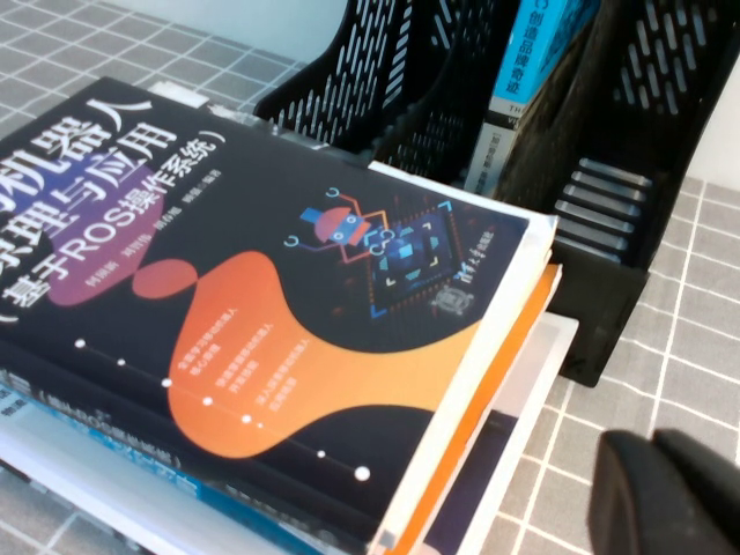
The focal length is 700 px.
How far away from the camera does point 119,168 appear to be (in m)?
0.327

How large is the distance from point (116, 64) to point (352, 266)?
47.3cm

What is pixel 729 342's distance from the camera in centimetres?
45.7

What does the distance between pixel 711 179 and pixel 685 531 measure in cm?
57.4

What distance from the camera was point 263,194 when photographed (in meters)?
0.321

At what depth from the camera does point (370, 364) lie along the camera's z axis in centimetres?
25.6

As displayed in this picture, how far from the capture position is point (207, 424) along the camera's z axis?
0.234 meters

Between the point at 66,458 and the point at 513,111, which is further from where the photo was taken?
the point at 513,111

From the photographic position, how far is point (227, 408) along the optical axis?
23.8 cm

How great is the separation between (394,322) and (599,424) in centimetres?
18.8

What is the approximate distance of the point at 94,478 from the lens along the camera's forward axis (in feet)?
0.955

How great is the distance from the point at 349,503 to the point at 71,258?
0.153 m

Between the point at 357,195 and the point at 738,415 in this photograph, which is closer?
the point at 357,195

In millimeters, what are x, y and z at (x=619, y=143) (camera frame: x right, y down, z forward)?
(208, -124, 586)

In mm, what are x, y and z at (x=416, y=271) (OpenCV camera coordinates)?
(21, -9, 294)

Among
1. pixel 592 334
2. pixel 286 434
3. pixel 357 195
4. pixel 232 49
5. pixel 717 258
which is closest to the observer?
pixel 286 434

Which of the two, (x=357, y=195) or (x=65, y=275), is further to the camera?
(x=357, y=195)

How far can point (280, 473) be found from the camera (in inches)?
8.84

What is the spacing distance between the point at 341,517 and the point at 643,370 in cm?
28.1

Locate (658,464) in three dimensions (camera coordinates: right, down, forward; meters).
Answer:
(0.041, 0.024, 0.100)

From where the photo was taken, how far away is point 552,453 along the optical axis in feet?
1.262

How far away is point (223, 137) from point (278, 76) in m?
0.346

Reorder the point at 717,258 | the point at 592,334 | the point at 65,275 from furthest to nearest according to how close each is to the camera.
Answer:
the point at 717,258 > the point at 592,334 > the point at 65,275
